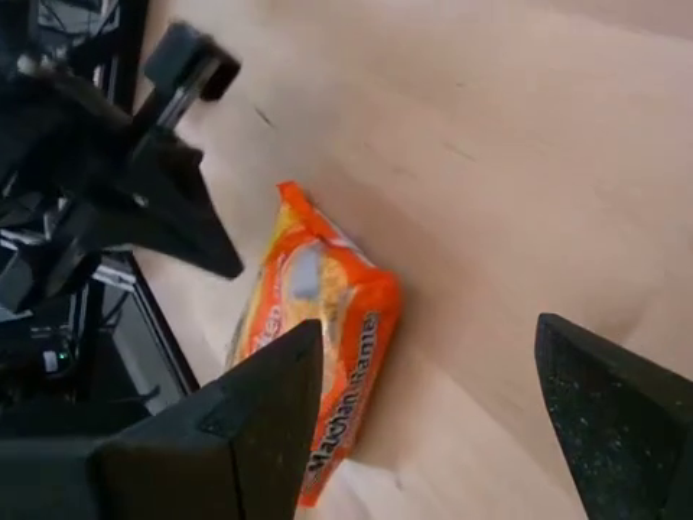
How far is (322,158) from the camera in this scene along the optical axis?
0.266m

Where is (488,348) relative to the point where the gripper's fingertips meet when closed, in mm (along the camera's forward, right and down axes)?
(74, 37, 16)

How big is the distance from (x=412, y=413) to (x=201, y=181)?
0.184 m

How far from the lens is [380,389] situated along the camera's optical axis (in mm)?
231

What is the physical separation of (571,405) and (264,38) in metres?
0.304

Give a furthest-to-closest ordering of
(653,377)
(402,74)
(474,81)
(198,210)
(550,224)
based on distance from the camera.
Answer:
(198,210)
(402,74)
(474,81)
(550,224)
(653,377)

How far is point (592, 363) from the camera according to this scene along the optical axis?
0.252 feet

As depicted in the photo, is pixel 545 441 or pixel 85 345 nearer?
pixel 545 441

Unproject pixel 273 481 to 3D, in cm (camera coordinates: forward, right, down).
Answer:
(6.9, -1.1, 3.2)

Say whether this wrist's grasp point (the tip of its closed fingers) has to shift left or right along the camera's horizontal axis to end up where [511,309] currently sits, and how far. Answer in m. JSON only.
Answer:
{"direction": "right", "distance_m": 0.043}

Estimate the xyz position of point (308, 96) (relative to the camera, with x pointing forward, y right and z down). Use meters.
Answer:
(0.277, -0.022, -0.096)

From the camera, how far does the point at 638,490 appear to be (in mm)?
66

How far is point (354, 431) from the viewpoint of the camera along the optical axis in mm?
225

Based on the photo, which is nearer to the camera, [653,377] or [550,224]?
[653,377]

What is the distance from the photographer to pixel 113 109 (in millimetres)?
263

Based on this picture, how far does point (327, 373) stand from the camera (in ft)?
0.670

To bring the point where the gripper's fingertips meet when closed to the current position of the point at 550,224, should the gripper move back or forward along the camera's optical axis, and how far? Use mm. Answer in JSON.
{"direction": "forward", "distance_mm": 52}

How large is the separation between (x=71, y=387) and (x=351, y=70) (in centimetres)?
64.9

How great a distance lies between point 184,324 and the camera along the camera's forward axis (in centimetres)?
43.1

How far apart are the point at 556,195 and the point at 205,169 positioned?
0.304m

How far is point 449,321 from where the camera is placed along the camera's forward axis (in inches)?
7.74

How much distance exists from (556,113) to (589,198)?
33 mm

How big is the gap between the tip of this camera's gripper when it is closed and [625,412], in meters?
0.046

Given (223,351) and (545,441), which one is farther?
(223,351)

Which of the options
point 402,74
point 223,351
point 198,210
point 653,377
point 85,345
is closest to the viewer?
point 653,377

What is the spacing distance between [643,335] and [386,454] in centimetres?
13.7

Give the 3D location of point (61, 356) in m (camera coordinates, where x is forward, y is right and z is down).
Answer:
(0.681, -0.394, 0.133)
